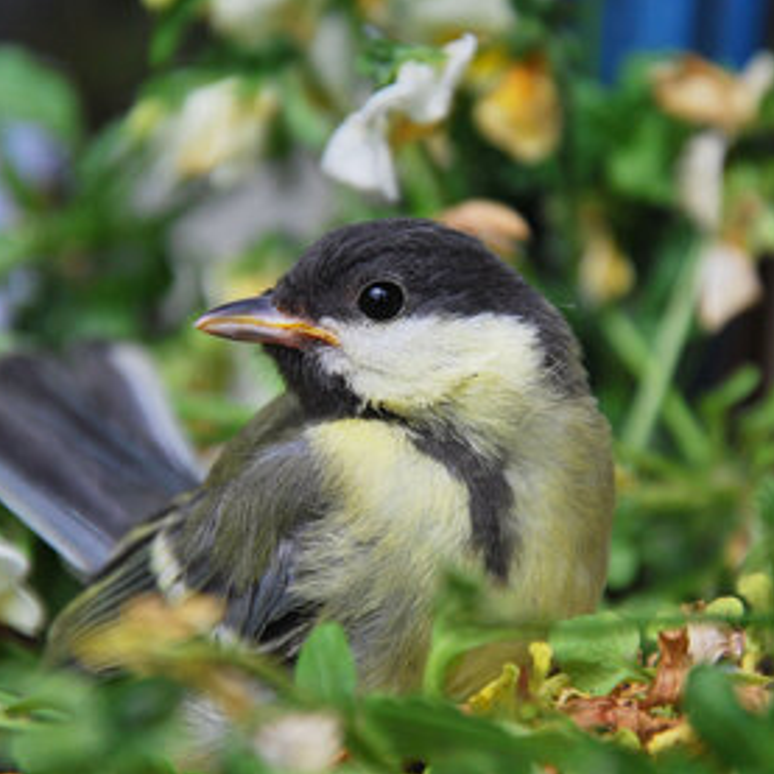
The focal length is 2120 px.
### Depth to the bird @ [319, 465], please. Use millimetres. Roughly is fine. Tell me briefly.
About 203 mm.

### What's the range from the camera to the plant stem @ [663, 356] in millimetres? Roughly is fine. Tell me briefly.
Depth: 273 mm.

